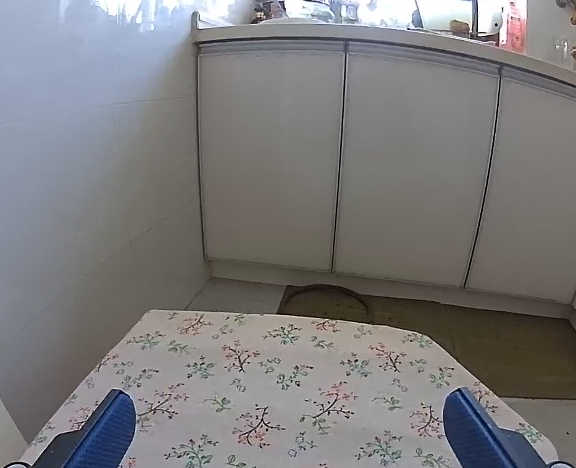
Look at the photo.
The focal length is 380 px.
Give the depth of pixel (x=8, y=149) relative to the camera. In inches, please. 16.7 inches
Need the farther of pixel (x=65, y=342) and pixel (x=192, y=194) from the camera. Pixel (x=192, y=194)
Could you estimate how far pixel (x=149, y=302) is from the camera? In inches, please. 34.2 inches
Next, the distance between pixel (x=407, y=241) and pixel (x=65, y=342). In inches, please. 34.4 inches
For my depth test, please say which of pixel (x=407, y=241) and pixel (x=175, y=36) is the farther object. Pixel (x=407, y=241)
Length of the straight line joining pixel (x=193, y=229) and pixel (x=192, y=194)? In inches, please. 4.2 inches
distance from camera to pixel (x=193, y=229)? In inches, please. 43.0 inches
